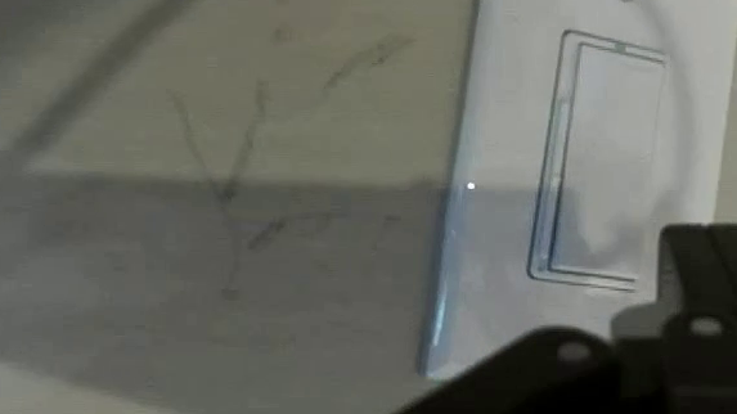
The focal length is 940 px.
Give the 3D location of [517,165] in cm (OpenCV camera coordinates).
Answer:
(3.9, -1.1, 24.2)

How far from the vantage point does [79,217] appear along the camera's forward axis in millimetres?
223

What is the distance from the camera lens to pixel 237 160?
23.1cm

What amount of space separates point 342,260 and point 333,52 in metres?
0.05

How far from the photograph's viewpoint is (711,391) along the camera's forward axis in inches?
3.96

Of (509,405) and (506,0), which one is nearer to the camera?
(509,405)

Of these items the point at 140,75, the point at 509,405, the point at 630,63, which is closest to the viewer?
the point at 509,405

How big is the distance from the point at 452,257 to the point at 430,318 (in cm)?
1.6

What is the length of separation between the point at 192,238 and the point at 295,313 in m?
0.03

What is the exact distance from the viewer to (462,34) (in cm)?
24.3

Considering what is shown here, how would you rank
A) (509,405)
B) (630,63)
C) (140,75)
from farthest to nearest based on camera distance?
1. (630,63)
2. (140,75)
3. (509,405)

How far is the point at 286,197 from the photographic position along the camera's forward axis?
0.23m

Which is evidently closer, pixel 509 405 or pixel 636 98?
pixel 509 405

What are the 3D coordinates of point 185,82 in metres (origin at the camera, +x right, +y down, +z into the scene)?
(-0.041, -0.029, 0.228)

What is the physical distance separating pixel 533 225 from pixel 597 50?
0.05 metres

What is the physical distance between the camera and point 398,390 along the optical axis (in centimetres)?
24.0

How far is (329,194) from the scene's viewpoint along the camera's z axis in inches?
9.28

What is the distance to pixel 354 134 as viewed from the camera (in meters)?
0.24

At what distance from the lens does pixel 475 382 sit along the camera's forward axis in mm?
114

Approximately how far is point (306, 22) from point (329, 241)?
0.05 meters

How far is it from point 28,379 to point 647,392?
15.0 centimetres

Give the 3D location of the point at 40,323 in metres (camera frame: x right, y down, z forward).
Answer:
(-0.070, 0.025, 0.222)

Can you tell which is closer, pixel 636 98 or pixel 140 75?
pixel 140 75
